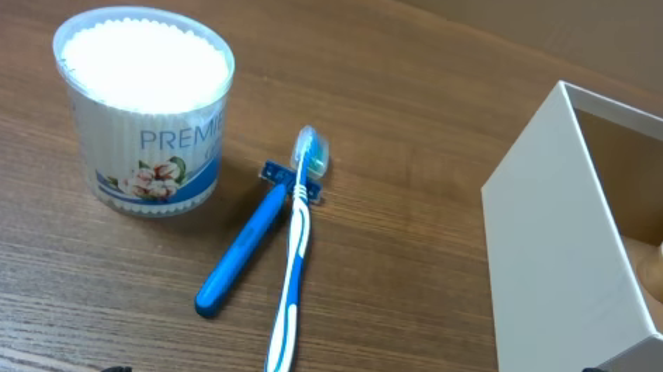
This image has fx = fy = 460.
- I need the length of the round white-lidded jar.
- 0.110 meters
